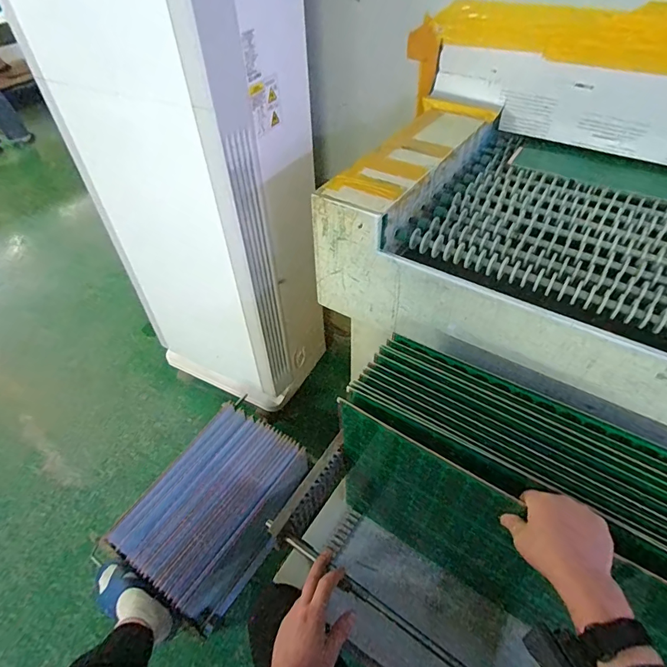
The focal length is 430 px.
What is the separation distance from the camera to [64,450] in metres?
1.725

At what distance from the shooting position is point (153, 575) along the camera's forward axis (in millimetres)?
1070

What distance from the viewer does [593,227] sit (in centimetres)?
86.3

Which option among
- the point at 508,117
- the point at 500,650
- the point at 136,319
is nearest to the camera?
the point at 500,650

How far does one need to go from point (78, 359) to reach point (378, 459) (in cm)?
179.1

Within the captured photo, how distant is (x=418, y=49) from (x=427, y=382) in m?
0.936

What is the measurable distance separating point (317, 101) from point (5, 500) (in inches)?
70.50

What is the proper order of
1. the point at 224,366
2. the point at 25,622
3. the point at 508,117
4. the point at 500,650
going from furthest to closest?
the point at 224,366 > the point at 25,622 > the point at 508,117 > the point at 500,650

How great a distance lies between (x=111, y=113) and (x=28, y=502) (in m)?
1.386

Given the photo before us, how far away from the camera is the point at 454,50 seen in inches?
43.10

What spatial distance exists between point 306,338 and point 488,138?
953 millimetres

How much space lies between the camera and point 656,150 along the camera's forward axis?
1010 millimetres

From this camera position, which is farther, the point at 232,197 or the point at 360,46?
the point at 360,46

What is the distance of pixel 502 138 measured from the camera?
1.180 meters

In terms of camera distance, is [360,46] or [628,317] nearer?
[628,317]

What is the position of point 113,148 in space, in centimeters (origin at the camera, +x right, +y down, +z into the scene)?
(-73.1, -61.5, 142.2)

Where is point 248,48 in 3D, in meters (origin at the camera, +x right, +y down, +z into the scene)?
(-0.186, -0.621, 0.931)

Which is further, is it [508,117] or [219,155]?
[508,117]

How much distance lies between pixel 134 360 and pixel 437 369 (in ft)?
5.803

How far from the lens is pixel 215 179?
1060 millimetres

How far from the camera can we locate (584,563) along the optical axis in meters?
0.450

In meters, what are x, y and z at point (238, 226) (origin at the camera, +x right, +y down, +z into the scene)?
(-0.255, -0.285, 1.144)

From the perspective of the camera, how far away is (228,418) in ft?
4.676
